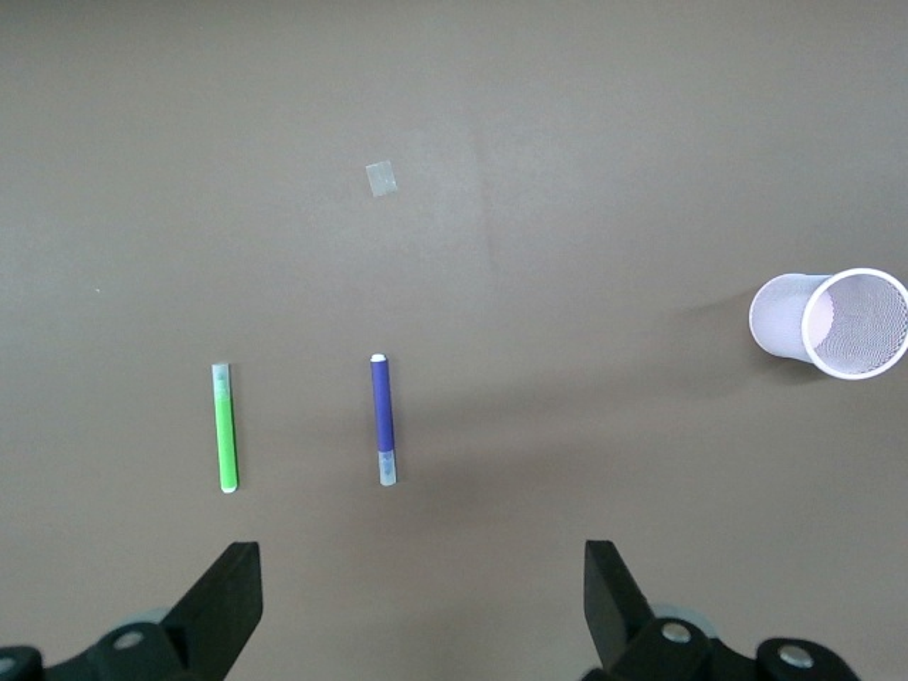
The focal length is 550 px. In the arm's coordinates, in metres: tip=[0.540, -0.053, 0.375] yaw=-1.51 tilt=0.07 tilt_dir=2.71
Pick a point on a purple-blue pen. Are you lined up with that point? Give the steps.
Purple-blue pen: at (379, 362)
Going straight down, the gripper lands at: (460, 352)
Error right in the image: about -0.080 m
Error up in the image: about -0.007 m
Image right, in the arm's axes = (cos(yaw), sin(yaw)) = (cos(-1.51), sin(-1.51)) = (0.061, -0.998)
Image up, in the arm's axes = (-sin(yaw), cos(yaw)) = (0.998, 0.061)
Move = error right * image right + error up * image up = -0.080 * (0.061, -0.998) + (-0.007) * (0.998, 0.061) = (-0.012, 0.079) m
New position = tip + move = (0.540, -0.053) + (-0.012, 0.079) = (0.528, 0.026) m
Length of the move = sqrt((-0.012)^2 + 0.079^2) = 0.080 m
Lined up (within 0.02 m)? 0.080 >= 0.02, so no
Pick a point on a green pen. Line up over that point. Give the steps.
Green pen: at (219, 369)
Going straight down, the gripper lands at: (460, 352)
Error right in the image: about -0.241 m
Error up in the image: about -0.013 m
Image right, in the arm's axes = (cos(yaw), sin(yaw)) = (cos(-1.51), sin(-1.51)) = (0.061, -0.998)
Image up, in the arm's axes = (-sin(yaw), cos(yaw)) = (0.998, 0.061)
Move = error right * image right + error up * image up = -0.241 * (0.061, -0.998) + (-0.013) * (0.998, 0.061) = (-0.028, 0.240) m
New position = tip + move = (0.540, -0.053) + (-0.028, 0.240) = (0.512, 0.187) m
Length of the move = sqrt((-0.028)^2 + 0.240^2) = 0.242 m
Already lined up (within 0.02 m)? 0.242 >= 0.02, so no
